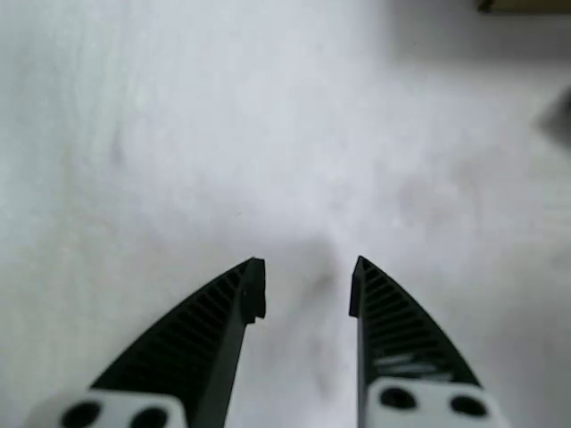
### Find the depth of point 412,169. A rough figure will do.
In this image, the depth of point 412,169 is roughly 5 in.

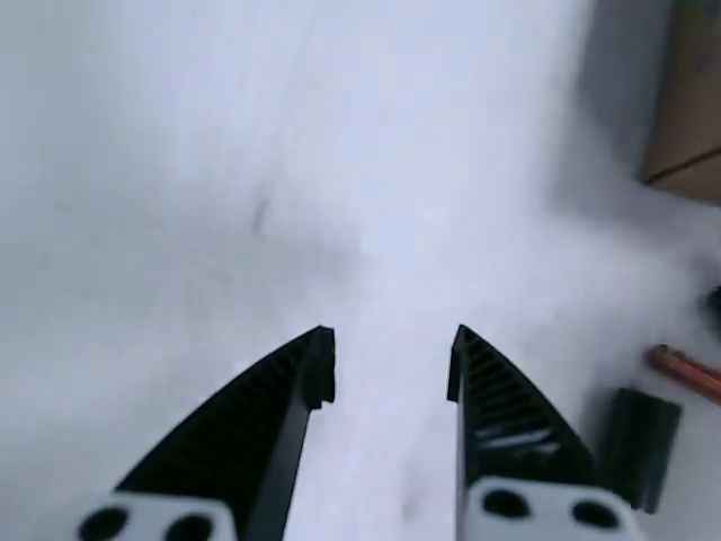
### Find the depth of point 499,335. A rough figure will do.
In this image, the depth of point 499,335 is roughly 6 in.

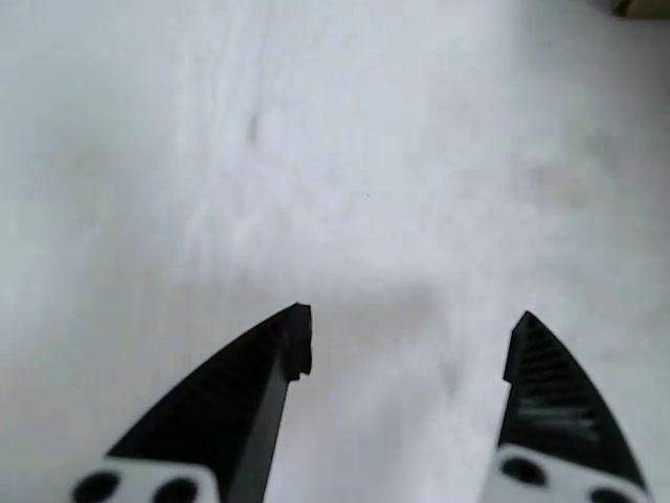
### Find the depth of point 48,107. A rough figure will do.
In this image, the depth of point 48,107 is roughly 7 in.

